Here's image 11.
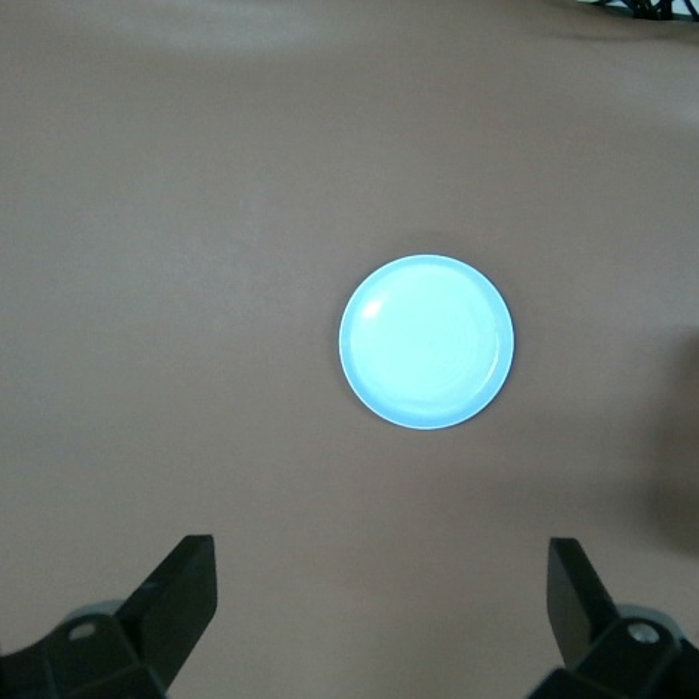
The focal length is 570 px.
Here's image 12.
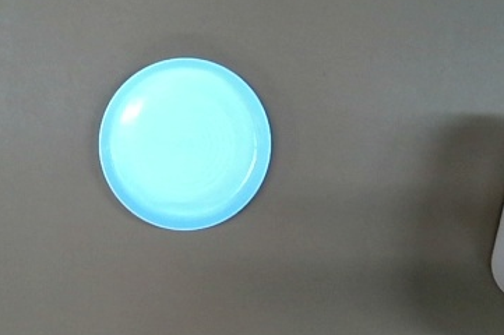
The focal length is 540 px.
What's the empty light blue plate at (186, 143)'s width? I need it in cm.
18.8 cm
